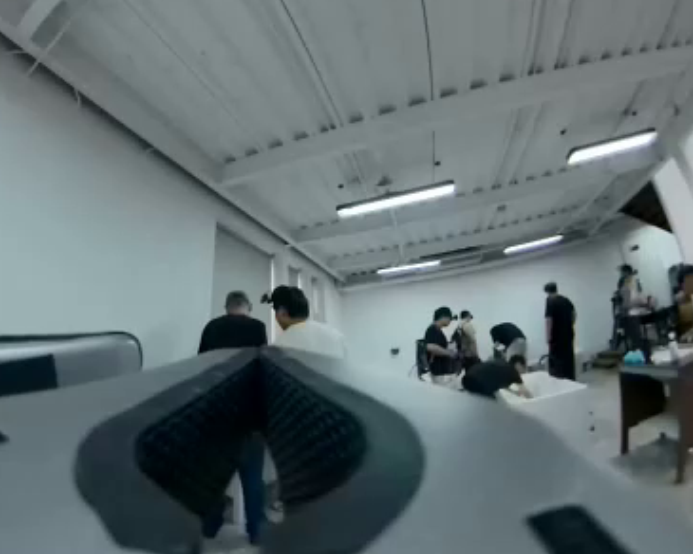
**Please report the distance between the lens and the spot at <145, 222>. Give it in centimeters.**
approximately 165.0 cm

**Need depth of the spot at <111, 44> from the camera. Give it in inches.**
approximately 35.7 in

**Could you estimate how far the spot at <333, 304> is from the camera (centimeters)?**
approximately 564.6 cm

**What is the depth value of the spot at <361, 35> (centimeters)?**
approximately 131.2 cm

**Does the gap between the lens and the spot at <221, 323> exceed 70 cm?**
yes

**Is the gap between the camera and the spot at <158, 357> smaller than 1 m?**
no

